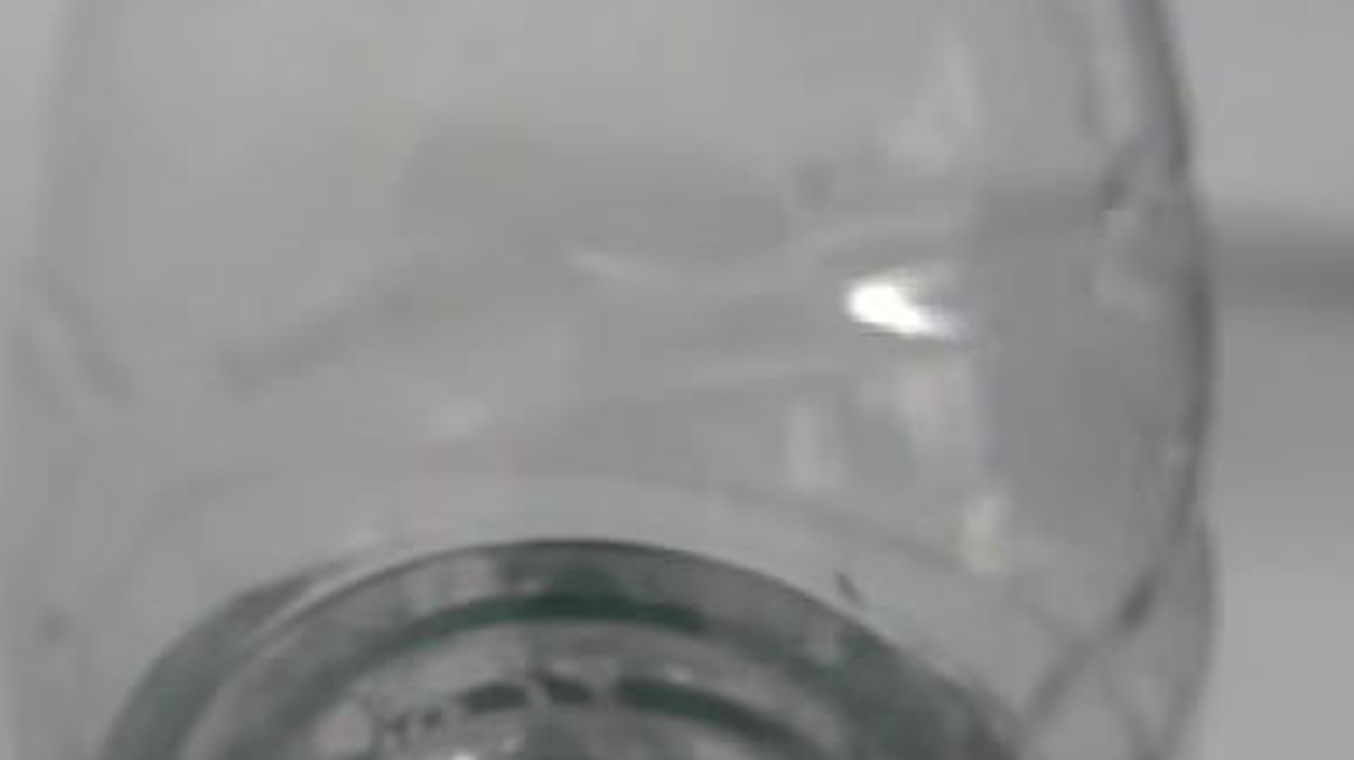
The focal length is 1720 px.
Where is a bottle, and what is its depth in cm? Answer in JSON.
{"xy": [418, 236], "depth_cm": 35.6}
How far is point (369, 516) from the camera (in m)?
0.275
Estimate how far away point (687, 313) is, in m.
0.346
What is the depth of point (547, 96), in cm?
41.9
